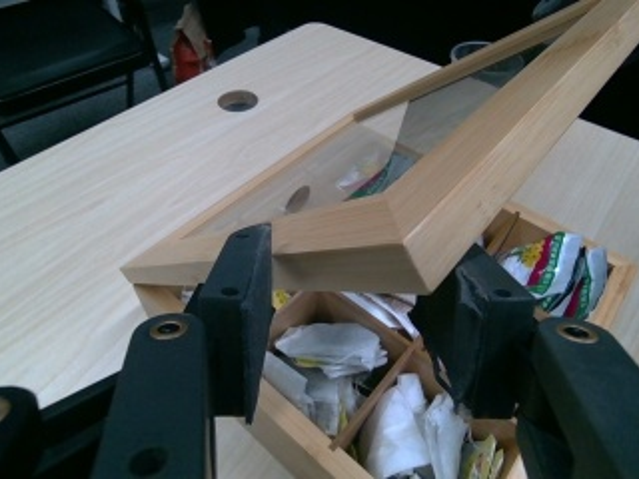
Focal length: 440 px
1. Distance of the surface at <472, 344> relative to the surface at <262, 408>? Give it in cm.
I get 16.1 cm.
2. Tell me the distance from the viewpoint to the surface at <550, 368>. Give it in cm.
The camera is 6.5 cm from the surface at <550, 368>.
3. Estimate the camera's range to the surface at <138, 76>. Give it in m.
Looks like 1.715 m.
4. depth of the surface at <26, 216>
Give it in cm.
Estimated at 39.3 cm.
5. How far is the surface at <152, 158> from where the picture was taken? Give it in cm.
The surface at <152, 158> sits about 45.3 cm away.
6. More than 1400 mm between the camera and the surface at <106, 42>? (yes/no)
No
